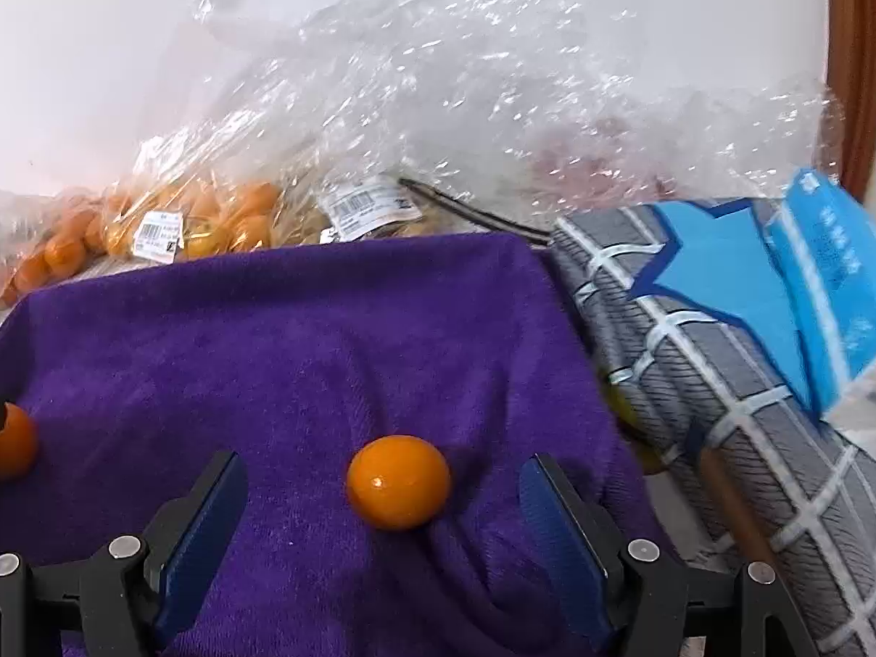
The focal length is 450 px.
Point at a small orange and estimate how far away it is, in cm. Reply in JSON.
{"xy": [397, 478], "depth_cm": 13.3}
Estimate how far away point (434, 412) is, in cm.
17.6
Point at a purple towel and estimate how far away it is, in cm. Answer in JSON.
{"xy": [337, 639], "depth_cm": 11.6}
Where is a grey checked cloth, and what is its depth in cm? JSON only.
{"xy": [679, 370], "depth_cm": 13.1}
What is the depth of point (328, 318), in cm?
22.7
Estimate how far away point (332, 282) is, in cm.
23.1
